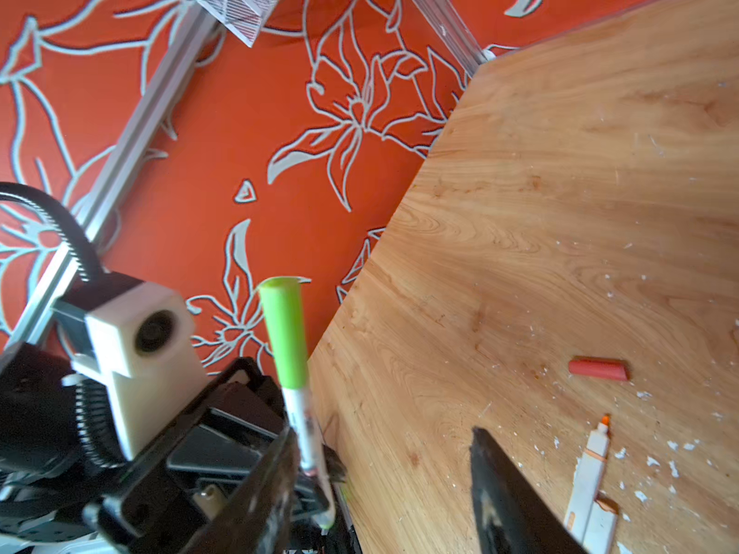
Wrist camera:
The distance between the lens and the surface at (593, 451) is 22.9 cm.
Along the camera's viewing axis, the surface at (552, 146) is 38.9 cm out.
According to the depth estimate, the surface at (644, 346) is 23.6 cm from the camera.
